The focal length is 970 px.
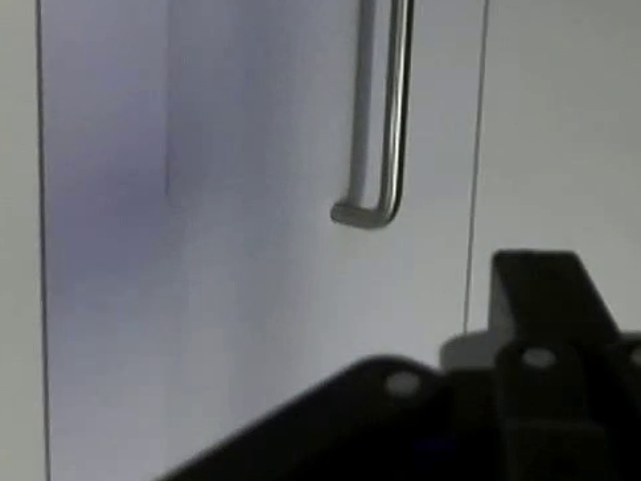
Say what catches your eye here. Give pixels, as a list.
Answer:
- drawer (272,101)

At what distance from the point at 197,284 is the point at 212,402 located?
4.4 cm

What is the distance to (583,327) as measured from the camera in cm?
13.8

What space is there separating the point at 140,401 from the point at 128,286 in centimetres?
3.5

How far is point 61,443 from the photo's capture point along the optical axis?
26.8 cm

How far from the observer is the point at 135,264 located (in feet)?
0.900

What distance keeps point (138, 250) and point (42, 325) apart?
0.033m

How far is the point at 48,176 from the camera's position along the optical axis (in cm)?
25.2

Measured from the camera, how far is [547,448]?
0.326 ft

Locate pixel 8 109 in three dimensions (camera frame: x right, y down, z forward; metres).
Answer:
(-0.082, -0.035, 0.257)

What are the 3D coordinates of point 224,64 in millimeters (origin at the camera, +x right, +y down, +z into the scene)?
(-32, -58, 319)

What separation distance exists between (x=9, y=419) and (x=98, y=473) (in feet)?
0.097

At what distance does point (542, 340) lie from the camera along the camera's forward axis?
0.434ft

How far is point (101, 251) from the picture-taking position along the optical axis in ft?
0.874

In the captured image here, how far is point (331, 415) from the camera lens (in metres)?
0.113
